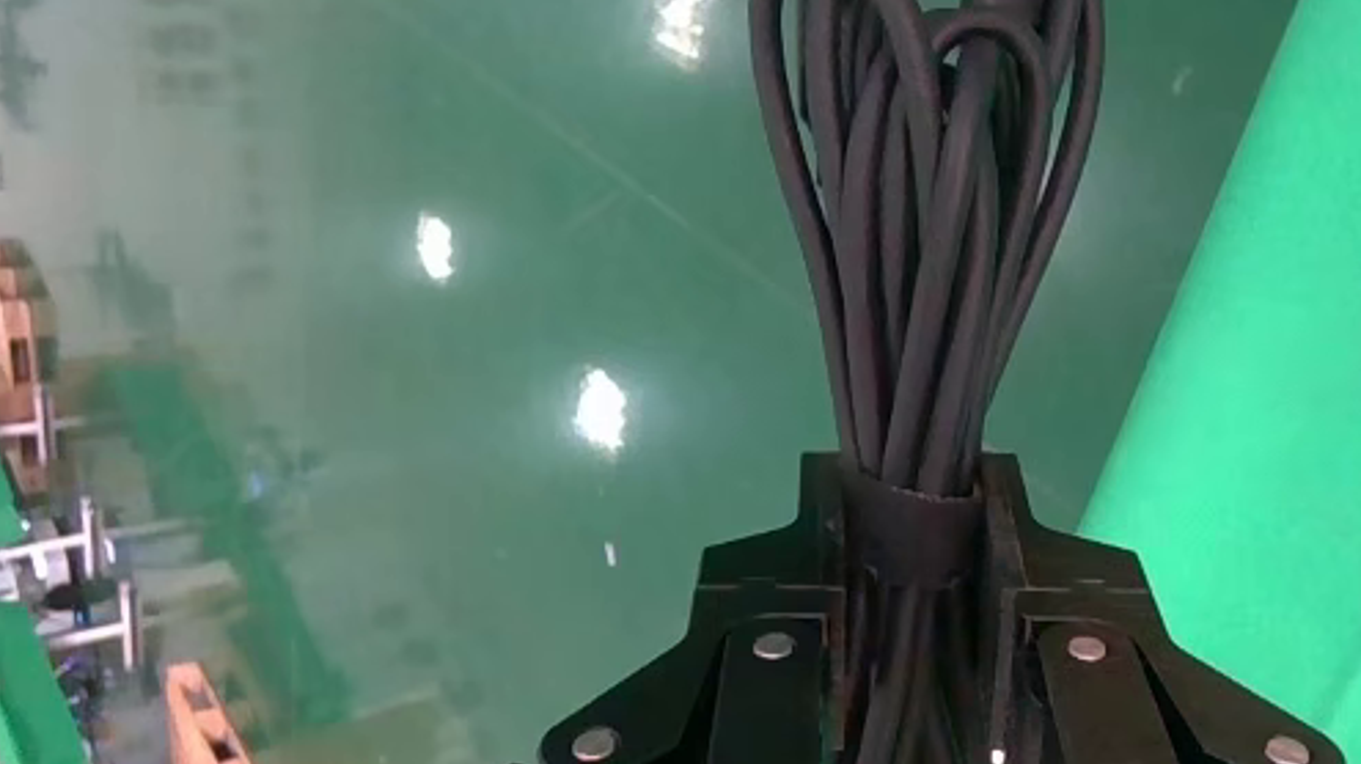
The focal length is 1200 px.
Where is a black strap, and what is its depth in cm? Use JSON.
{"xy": [911, 529], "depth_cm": 15.0}
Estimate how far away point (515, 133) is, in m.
0.754
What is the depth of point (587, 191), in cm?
70.6
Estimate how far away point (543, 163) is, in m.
0.736
